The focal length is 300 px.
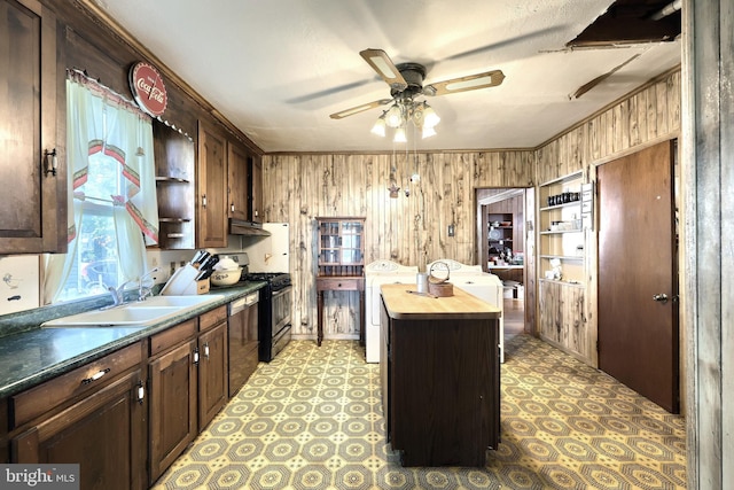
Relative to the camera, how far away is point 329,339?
4.23m

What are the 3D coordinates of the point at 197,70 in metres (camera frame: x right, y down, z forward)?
(-1.24, -1.28, 2.23)

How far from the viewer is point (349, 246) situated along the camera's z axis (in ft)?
13.9

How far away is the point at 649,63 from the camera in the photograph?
2.20 metres

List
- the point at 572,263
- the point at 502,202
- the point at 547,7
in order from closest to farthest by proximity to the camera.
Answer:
the point at 547,7, the point at 572,263, the point at 502,202

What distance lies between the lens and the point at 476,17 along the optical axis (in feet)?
5.56

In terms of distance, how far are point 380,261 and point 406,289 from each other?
4.84 feet

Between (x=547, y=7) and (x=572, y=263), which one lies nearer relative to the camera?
(x=547, y=7)

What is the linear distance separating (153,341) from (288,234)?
269 cm

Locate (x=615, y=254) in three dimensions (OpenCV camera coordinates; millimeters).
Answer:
(2301, 85, 2812)

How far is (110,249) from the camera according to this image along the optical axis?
83.3 inches

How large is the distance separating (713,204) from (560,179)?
349 centimetres

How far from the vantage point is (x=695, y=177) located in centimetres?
71

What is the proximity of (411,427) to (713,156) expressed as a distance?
176cm

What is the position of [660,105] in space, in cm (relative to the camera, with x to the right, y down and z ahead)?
(230, -110, 238)

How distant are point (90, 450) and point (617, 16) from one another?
11.8ft

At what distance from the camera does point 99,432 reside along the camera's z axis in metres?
1.28

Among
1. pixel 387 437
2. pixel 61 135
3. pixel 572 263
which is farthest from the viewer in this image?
pixel 572 263

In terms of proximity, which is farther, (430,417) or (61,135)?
(430,417)

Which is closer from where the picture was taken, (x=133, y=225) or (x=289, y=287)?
(x=133, y=225)

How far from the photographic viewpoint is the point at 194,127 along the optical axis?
264cm

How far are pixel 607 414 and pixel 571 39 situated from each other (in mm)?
2676

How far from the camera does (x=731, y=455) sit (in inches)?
25.3
